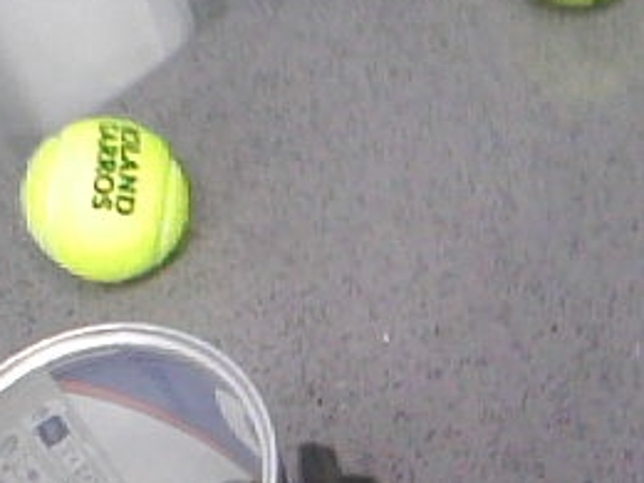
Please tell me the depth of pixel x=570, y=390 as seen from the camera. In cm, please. 45.8 cm, roughly.
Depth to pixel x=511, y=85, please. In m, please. Approximately 0.552 m.
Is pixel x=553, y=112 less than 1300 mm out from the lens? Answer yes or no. Yes.
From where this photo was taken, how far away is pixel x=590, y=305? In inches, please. It's about 18.8 in away.
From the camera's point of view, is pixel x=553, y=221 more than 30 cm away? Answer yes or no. Yes.
